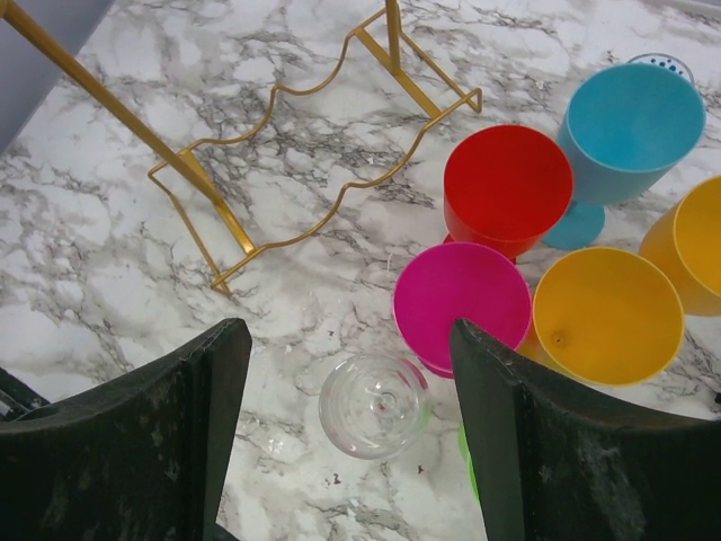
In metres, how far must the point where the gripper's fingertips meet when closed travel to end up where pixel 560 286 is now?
0.210

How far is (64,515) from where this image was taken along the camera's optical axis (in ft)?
0.202

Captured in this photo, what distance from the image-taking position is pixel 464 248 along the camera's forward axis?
0.934 ft

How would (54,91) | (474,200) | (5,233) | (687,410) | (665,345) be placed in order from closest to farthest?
1. (665,345)
2. (474,200)
3. (687,410)
4. (5,233)
5. (54,91)

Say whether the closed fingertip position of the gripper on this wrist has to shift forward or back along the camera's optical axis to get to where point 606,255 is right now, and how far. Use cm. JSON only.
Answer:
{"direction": "forward", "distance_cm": 12.3}

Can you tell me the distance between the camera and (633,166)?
1.096 feet

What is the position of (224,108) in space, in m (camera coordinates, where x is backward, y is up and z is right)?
(-0.546, 0.205, -0.173)

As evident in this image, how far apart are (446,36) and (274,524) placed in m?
0.562

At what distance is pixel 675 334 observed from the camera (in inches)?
9.93

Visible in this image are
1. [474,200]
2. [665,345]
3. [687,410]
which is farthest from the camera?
[687,410]

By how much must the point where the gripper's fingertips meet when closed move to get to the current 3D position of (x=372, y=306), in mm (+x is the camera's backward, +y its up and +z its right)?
(-303, -13, 14)

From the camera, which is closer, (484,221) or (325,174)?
(484,221)

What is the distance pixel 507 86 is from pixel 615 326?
0.309 metres

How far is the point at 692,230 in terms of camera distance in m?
0.305

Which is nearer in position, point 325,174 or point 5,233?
point 325,174

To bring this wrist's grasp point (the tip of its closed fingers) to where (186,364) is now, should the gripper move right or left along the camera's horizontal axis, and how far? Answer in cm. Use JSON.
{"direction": "left", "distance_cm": 3.5}

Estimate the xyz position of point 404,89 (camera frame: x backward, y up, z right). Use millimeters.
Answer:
(-494, 207, 46)

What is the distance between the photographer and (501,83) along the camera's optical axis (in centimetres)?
49.6

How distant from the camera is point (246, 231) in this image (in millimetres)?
495

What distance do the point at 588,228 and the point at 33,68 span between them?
0.750 m

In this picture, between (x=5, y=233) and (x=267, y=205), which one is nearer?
(x=267, y=205)

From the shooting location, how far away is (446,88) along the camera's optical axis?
50.5 cm

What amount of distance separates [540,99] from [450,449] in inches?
14.95

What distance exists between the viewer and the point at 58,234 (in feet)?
1.759

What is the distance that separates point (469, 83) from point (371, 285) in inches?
10.21

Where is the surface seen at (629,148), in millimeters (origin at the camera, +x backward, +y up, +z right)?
(-336, 97, 204)

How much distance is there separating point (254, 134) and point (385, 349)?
301 mm
